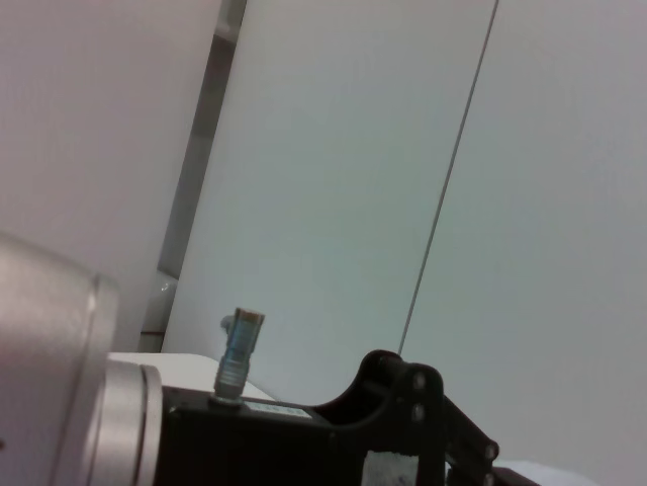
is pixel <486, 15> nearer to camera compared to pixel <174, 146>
yes
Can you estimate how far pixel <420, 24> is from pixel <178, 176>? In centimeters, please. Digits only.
40.8
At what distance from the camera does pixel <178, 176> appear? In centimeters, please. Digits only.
87.2
